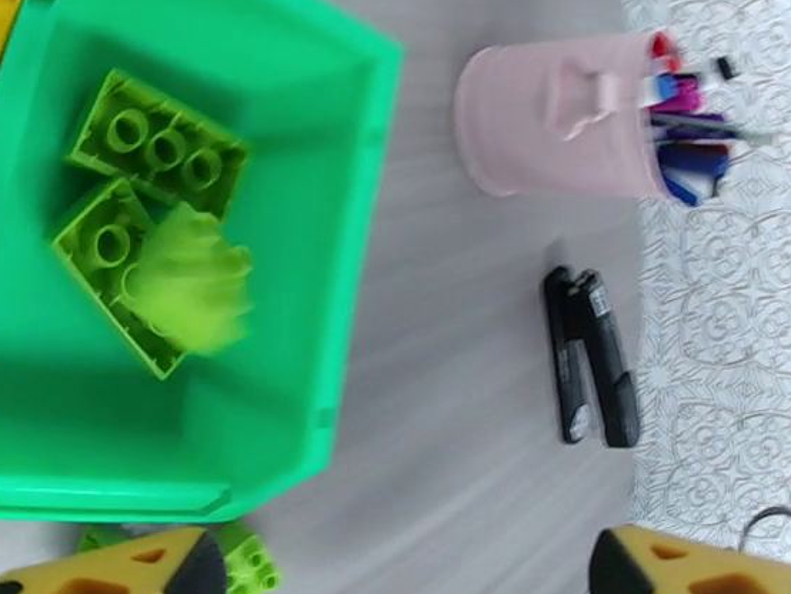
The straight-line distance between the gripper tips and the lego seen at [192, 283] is 11.6 cm.
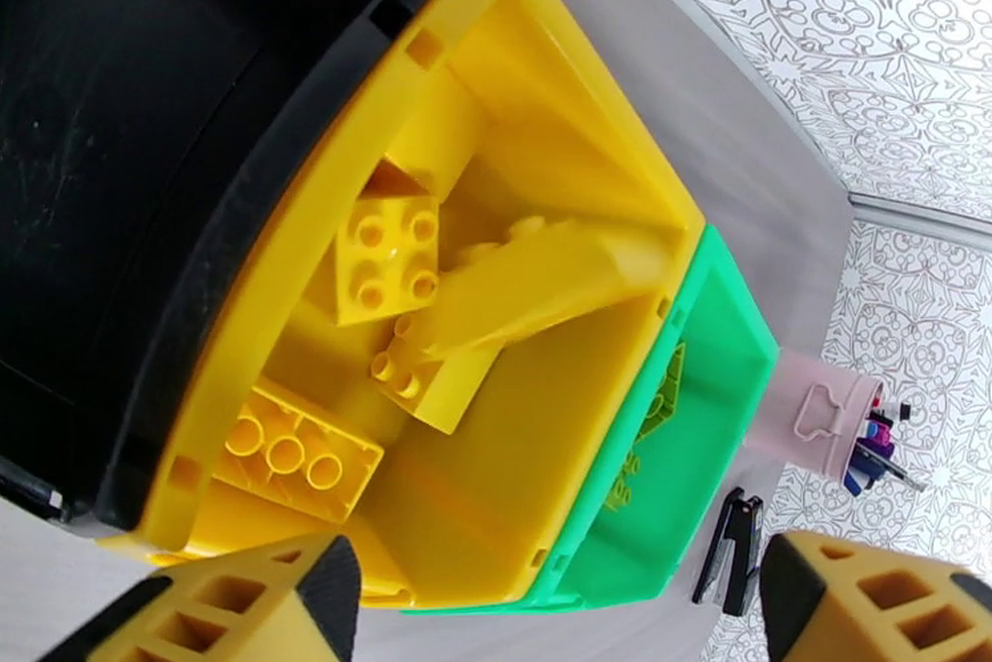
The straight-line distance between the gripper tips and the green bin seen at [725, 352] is 18.5 cm.
